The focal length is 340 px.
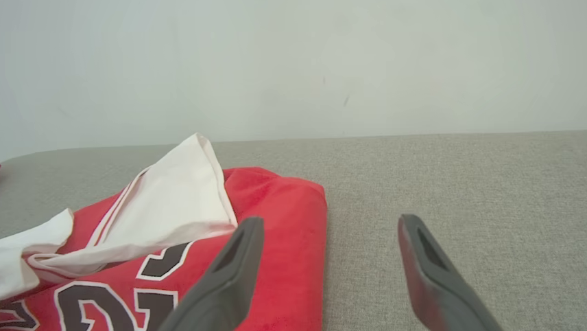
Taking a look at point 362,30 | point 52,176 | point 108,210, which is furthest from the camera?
point 362,30

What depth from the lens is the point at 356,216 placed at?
25.6 centimetres

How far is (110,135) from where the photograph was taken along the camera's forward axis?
73.3 cm

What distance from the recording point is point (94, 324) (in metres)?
0.213

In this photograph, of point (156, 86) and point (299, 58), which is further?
point (156, 86)

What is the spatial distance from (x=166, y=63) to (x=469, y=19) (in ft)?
1.579

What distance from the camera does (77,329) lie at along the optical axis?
0.701 ft

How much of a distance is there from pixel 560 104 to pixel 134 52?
2.256ft

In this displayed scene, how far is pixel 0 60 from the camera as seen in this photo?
0.733 metres

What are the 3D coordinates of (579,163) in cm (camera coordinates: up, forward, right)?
(0.5, 27.2, 26.0)

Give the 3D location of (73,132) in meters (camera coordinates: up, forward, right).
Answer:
(0.062, 0.760, -0.445)

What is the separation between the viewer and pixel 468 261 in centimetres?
19.4

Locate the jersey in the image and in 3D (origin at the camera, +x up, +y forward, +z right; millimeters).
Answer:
(110,301), at (-83, 212, -113)

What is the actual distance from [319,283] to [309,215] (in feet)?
0.158

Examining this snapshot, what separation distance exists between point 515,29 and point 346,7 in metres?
0.234

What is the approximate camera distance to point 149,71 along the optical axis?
64.5 cm

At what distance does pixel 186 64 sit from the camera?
0.617m
